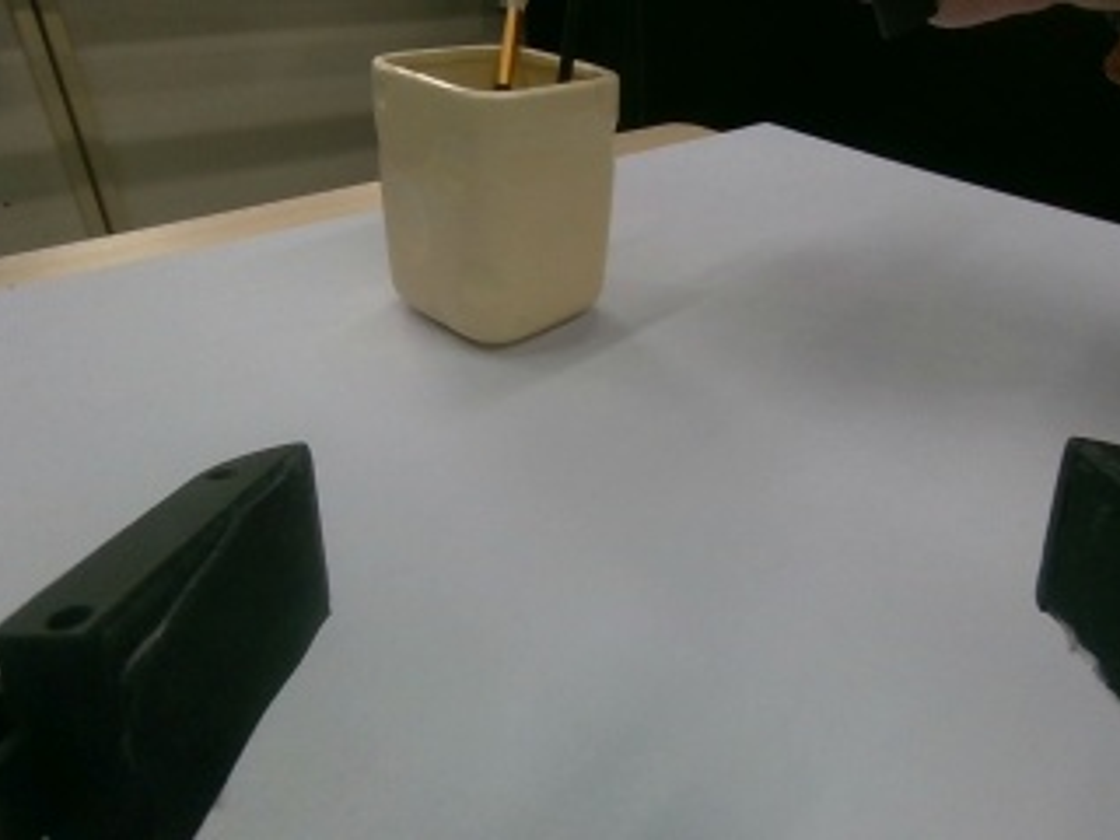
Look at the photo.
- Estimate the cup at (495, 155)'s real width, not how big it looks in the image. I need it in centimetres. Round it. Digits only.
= 10
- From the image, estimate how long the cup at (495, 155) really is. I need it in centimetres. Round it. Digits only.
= 14
